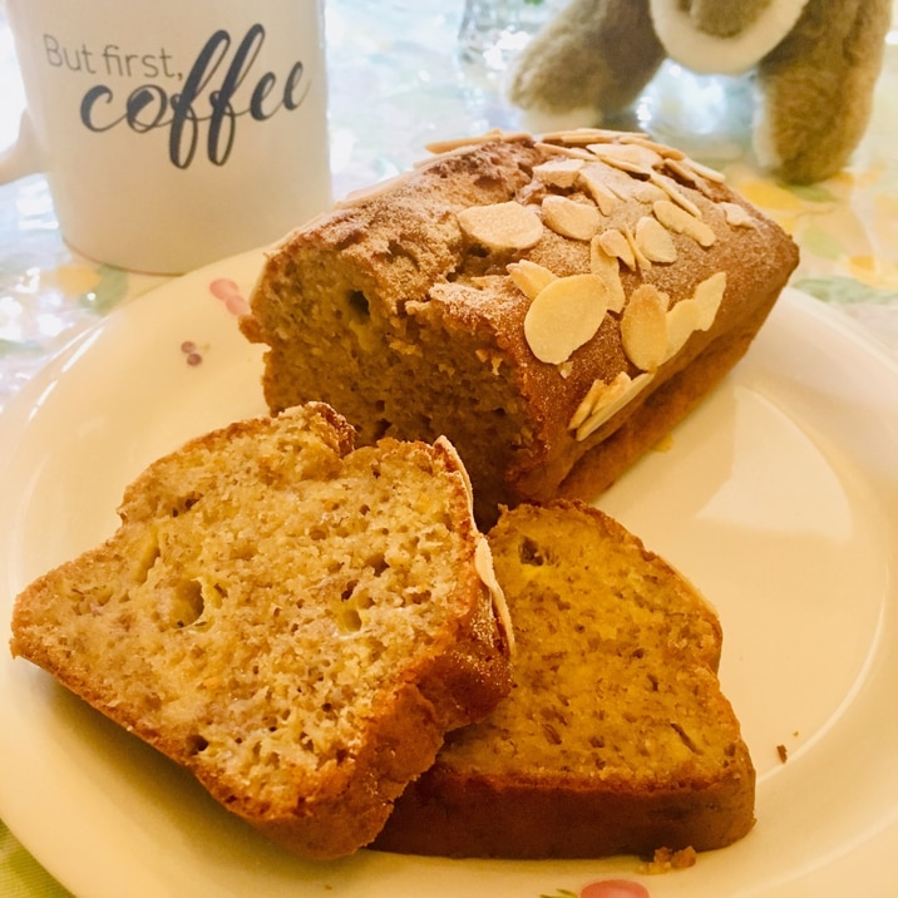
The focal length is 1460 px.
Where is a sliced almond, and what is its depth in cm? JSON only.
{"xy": [583, 136], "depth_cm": 35.6}
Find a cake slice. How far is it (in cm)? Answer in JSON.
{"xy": [286, 622], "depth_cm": 26.2}
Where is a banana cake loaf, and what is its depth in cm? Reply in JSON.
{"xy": [523, 306], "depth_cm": 29.9}
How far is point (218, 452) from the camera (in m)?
0.292
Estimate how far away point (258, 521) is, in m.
0.278
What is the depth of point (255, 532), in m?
0.277
